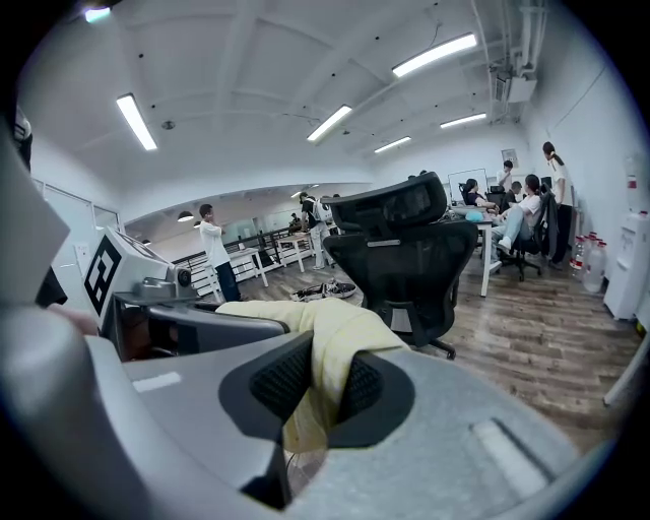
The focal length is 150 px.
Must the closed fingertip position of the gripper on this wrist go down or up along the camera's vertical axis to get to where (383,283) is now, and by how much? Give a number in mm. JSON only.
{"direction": "down", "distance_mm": 61}

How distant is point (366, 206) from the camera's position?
1.072ft

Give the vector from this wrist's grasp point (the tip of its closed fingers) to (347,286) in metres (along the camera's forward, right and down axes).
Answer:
(1.838, 0.339, 0.345)

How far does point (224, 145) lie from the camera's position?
2828 millimetres

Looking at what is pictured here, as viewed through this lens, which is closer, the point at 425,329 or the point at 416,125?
the point at 425,329

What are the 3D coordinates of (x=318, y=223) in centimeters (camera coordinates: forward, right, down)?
(294.0, -7.1, -62.5)

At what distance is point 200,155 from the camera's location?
8.431 ft

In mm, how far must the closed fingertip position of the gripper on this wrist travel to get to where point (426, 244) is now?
420

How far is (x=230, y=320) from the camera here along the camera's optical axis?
0.096 m

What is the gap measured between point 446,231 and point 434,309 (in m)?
0.424

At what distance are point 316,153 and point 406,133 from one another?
10.100 ft

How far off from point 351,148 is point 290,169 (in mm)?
2642

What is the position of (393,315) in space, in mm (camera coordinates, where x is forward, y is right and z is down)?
(633, 323, 268)

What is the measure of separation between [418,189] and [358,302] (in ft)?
5.143

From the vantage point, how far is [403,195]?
0.312 metres

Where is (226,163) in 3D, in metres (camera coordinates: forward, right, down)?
(2.957, -2.237, -2.194)

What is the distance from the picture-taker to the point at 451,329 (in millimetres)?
946

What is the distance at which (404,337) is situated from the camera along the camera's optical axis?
2.172ft

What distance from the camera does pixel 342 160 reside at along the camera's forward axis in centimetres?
485.8

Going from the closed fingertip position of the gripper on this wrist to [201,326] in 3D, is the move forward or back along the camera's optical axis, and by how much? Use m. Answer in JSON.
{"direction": "back", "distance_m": 0.021}

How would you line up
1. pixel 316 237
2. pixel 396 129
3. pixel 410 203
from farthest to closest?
pixel 396 129 → pixel 316 237 → pixel 410 203

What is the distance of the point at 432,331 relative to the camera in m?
0.606

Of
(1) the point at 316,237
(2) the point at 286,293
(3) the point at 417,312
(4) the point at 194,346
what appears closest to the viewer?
(4) the point at 194,346

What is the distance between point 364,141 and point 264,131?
10.709 ft

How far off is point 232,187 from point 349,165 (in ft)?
13.209

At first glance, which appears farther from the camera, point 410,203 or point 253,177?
point 253,177

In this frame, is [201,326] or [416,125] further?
[416,125]
